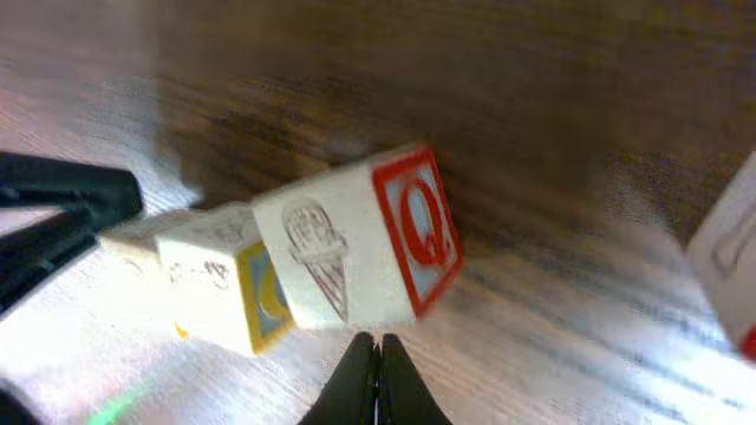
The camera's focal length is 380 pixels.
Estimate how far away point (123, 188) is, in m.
0.122
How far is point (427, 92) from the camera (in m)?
0.086
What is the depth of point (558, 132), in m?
0.076
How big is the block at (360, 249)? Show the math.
Real span ≈ 4.0 cm
Edges: (278, 276), (450, 220)
Apparent span = √((450 − 278)² + (276 − 220)²) = 181 px
